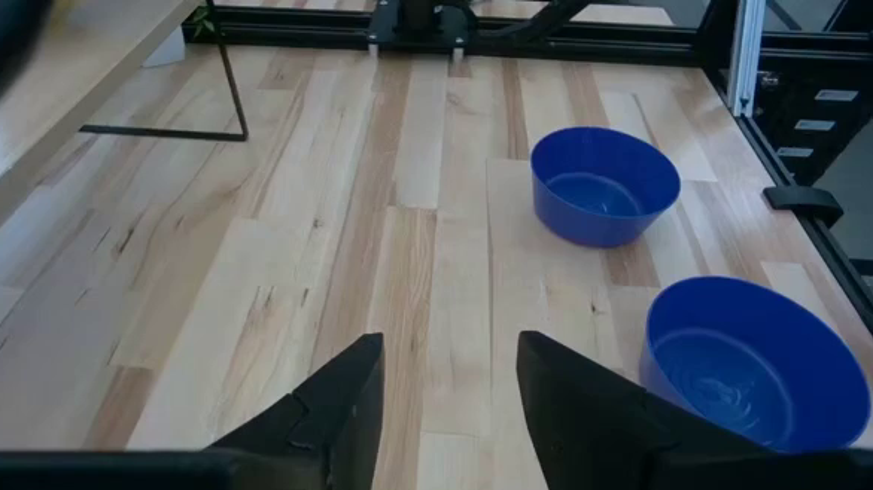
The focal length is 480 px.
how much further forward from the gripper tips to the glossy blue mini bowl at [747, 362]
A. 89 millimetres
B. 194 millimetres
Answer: B. 194 millimetres
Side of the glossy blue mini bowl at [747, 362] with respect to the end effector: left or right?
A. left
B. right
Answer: B. right
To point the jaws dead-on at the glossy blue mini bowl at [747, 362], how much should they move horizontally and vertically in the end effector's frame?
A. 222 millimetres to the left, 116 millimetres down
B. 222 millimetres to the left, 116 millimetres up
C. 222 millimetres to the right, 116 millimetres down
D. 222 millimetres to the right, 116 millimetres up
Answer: C. 222 millimetres to the right, 116 millimetres down
